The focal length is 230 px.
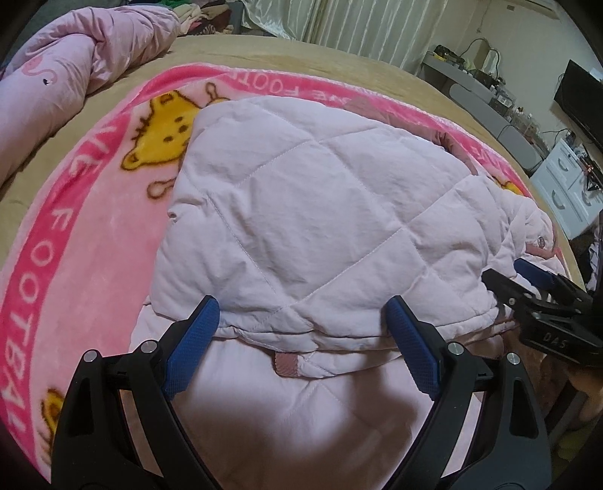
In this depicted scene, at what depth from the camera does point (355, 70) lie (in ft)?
2.195

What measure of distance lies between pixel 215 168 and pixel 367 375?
0.146 metres

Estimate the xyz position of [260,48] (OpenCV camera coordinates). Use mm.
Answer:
(-158, -755, 674)

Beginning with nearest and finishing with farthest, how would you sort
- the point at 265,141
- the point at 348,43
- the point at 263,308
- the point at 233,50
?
the point at 263,308 < the point at 265,141 < the point at 233,50 < the point at 348,43

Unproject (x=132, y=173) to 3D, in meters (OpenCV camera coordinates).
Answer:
(-0.181, -0.071, 0.194)

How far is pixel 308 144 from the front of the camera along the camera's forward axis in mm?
135

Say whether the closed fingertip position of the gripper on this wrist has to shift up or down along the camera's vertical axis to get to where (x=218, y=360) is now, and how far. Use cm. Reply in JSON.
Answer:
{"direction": "down", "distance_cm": 2.4}

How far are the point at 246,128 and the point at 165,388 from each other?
15.0 cm

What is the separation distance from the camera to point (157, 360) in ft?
0.197

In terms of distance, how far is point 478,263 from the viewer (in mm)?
124

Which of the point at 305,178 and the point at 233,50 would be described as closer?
the point at 305,178

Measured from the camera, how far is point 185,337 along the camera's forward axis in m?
0.074

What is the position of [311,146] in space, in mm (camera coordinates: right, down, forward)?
(6, -57, 134)

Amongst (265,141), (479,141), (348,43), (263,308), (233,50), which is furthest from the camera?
(348,43)

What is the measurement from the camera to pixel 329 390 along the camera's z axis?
102 mm

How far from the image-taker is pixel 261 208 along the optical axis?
0.114 metres

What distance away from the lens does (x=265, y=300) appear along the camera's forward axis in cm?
10.3

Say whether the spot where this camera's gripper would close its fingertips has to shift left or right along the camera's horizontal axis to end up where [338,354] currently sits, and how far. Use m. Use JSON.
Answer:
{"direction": "right", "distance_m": 0.019}

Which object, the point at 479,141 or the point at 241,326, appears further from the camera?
the point at 479,141

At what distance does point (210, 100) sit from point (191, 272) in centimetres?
29.7

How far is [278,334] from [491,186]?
9.34 inches

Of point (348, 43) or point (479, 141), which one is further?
point (348, 43)

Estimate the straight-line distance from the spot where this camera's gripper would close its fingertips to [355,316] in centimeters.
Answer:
3.7

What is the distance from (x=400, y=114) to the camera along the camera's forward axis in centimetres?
41.5

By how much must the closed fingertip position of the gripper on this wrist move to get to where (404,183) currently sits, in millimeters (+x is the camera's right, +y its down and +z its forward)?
(65, -70, 2)

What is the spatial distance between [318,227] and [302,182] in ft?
0.088

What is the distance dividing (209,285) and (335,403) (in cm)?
8.8
